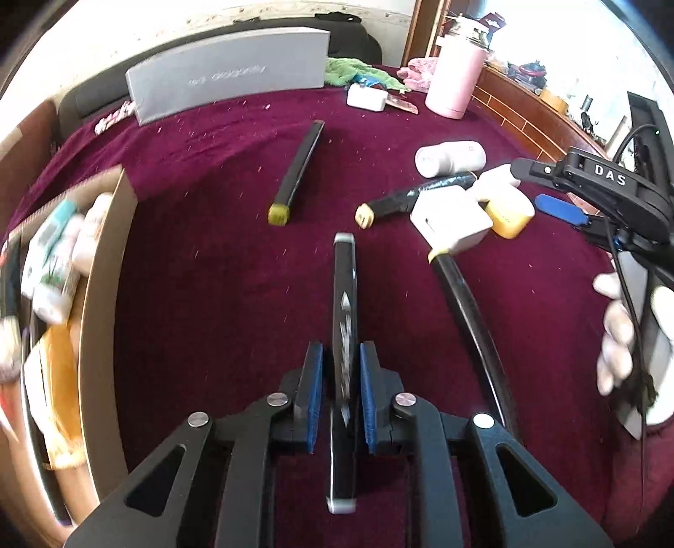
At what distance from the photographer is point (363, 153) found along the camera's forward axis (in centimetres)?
22.1

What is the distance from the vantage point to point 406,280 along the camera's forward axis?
6.08 inches

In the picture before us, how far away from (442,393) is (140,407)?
0.164 meters

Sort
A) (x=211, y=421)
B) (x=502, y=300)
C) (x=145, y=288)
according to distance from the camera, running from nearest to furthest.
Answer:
(x=211, y=421), (x=145, y=288), (x=502, y=300)

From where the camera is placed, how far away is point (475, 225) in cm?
15.8

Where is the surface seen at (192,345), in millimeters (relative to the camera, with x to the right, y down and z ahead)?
(-77, 32, 119)

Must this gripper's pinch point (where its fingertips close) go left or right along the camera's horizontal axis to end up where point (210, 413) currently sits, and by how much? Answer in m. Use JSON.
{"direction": "left", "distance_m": 0.062}

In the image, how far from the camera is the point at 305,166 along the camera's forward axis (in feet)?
0.597

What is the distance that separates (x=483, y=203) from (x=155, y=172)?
304mm

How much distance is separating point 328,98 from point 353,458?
384mm

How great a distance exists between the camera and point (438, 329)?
140 mm

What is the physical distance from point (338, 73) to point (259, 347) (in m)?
0.450

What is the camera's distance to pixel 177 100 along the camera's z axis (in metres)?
0.235

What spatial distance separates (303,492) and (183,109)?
0.428m

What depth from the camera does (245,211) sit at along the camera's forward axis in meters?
0.168

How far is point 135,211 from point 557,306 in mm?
363

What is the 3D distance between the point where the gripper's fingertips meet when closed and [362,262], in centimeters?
5.7

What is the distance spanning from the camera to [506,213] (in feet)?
0.568

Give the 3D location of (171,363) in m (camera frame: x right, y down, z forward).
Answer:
(-0.089, 0.042, 0.111)

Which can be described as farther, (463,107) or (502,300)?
(463,107)

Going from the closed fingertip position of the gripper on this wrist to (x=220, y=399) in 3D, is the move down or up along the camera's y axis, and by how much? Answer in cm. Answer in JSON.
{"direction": "down", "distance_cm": 2.2}

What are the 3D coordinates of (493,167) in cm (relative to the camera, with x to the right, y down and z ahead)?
(19.3, -14.5, 25.5)

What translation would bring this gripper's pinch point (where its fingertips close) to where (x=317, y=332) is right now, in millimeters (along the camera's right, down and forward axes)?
(-11, -10, 1)

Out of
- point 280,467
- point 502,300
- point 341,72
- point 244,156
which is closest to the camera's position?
point 280,467

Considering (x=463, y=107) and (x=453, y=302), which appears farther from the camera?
(x=463, y=107)

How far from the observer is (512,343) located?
0.459 feet

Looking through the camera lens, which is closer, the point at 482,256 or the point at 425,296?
the point at 425,296
